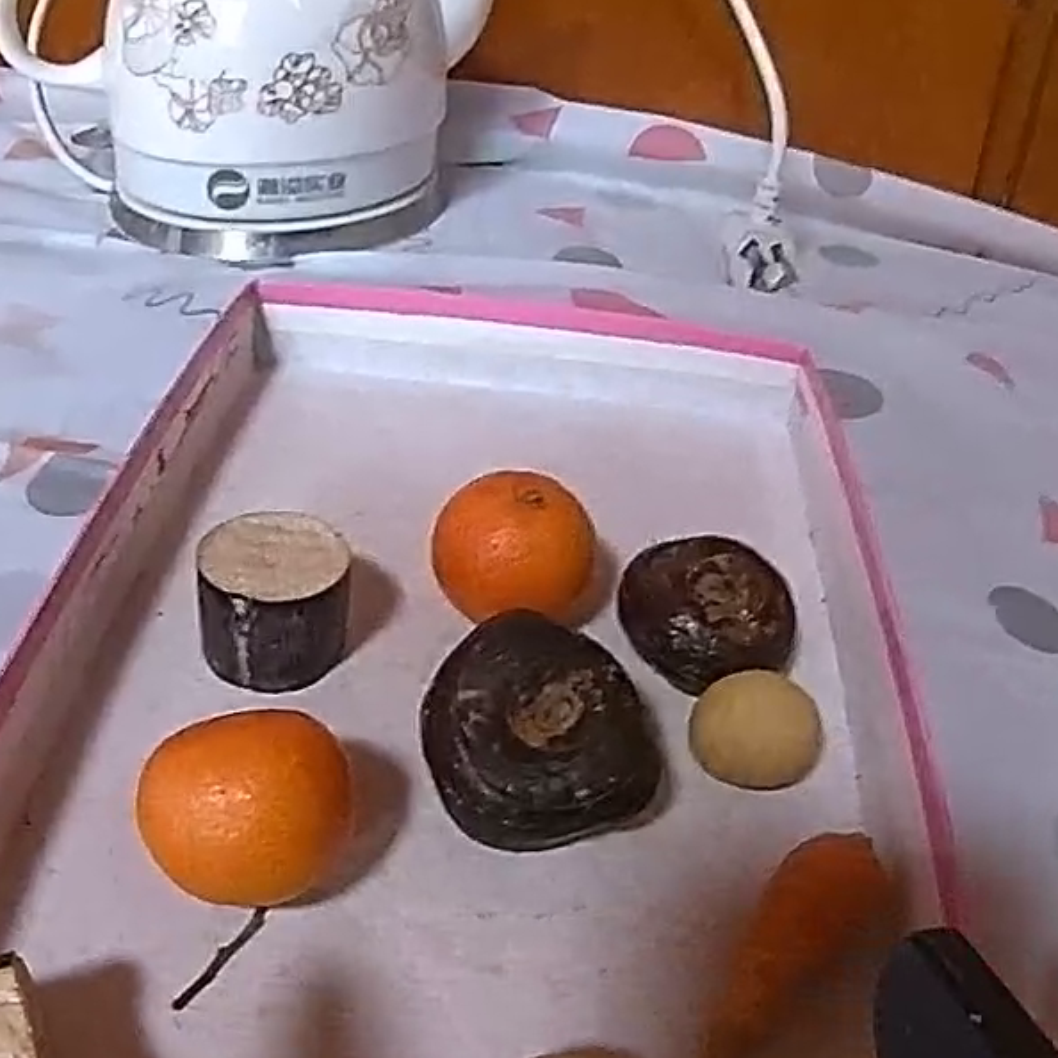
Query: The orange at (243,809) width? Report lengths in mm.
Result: I'd say 39 mm.
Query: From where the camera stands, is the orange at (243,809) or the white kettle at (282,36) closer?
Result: I'd say the orange.
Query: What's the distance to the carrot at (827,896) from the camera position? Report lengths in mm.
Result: About 192 mm.
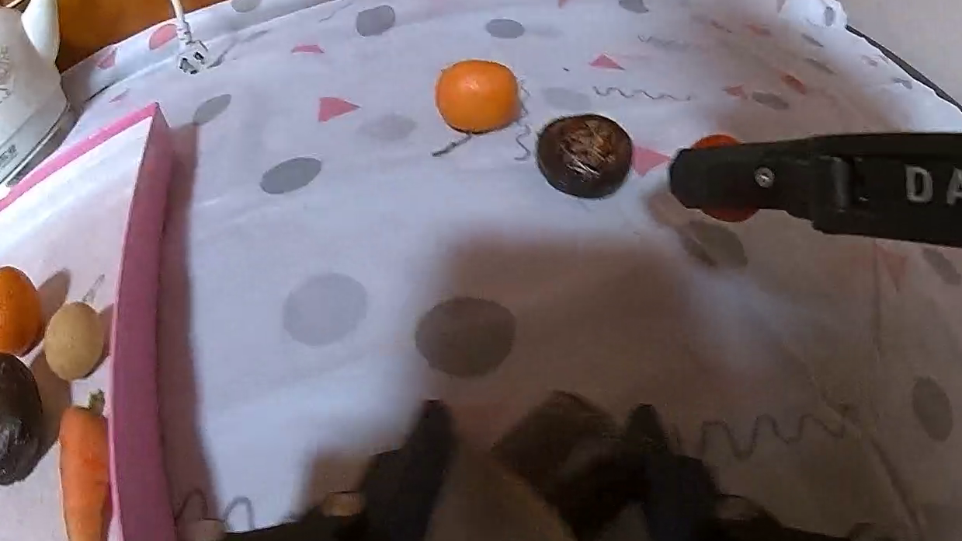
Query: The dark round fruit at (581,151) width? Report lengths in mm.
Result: I'd say 39 mm.
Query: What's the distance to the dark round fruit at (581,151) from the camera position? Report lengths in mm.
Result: About 185 mm.
